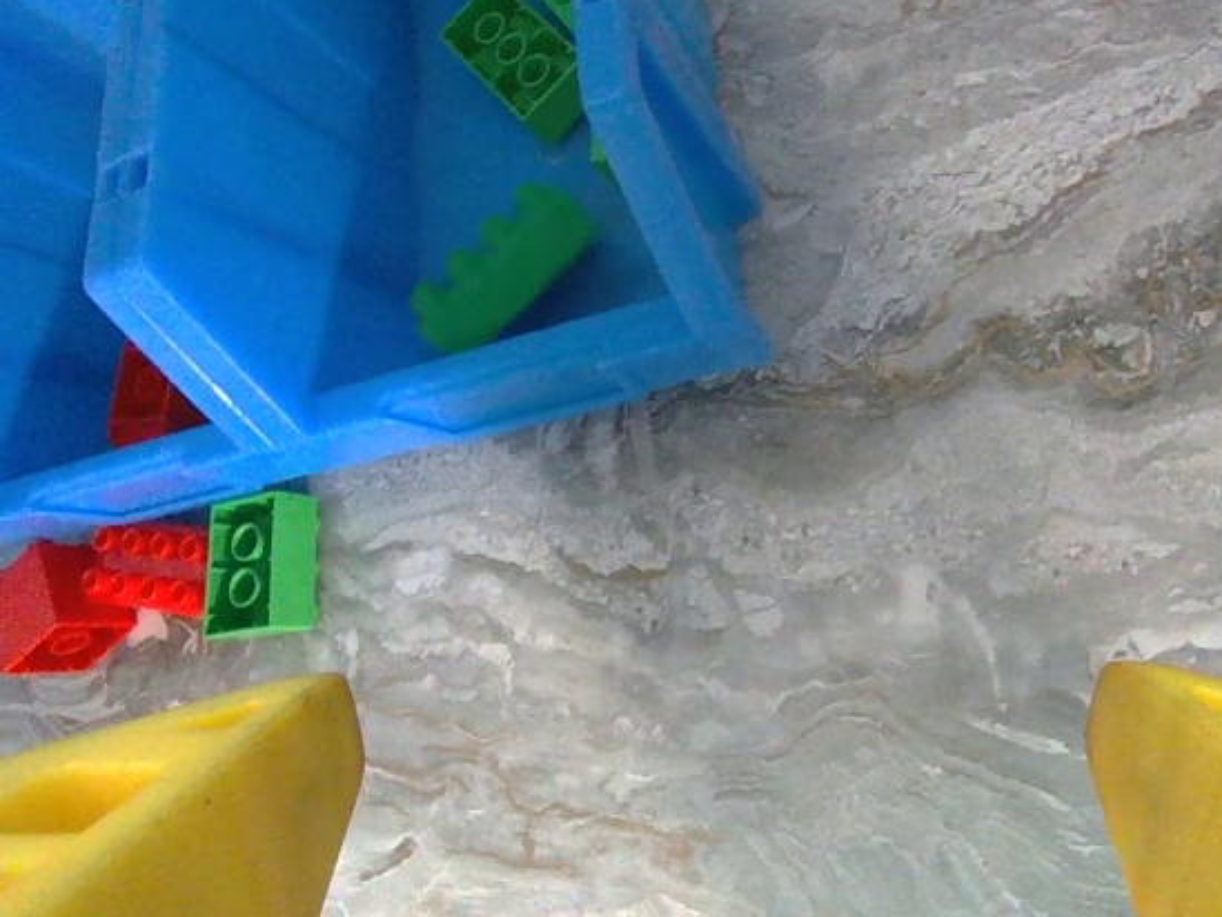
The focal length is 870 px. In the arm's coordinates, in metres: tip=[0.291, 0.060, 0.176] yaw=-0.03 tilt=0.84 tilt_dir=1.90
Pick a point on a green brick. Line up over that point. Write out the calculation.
Green brick: at (259, 561)
Where the gripper would land: (942, 689)
Error right in the picture ~ -0.231 m
Error up in the picture ~ 0.046 m
Picture right, in the arm's axes = (cos(yaw), sin(yaw)) = (cos(-0.03), sin(-0.03)) = (1.000, -0.030)
Picture up, in the arm's axes = (-sin(yaw), cos(yaw)) = (0.030, 1.000)
Move = error right * picture right + error up * picture up = -0.231 * (1.000, -0.030) + 0.046 * (0.030, 1.000) = (-0.230, 0.053) m
Goal = tip + move = (0.291, 0.060) + (-0.230, 0.053) = (0.061, 0.113) m
Length of the move = sqrt((-0.230)**2 + 0.053**2) = 0.236 m
Lined up before the move (within 0.02 m)? 0.236 >= 0.02, so no
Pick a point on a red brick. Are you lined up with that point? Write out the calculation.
Red brick: at (107, 577)
Where the gripper would land: (942, 689)
Error right in the picture ~ -0.303 m
Error up in the picture ~ 0.044 m
Picture right, in the arm's axes = (cos(yaw), sin(yaw)) = (cos(-0.03), sin(-0.03)) = (1.000, -0.030)
Picture up, in the arm's axes = (-sin(yaw), cos(yaw)) = (0.030, 1.000)
Move = error right * picture right + error up * picture up = -0.303 * (1.000, -0.030) + 0.044 * (0.030, 1.000) = (-0.302, 0.053) m
Goal = tip + move = (0.291, 0.060) + (-0.302, 0.053) = (-0.011, 0.113) m
Length of the move = sqrt((-0.302)**2 + 0.053**2) = 0.307 m
Lined up (within 0.02 m)? 0.307 >= 0.02, so no
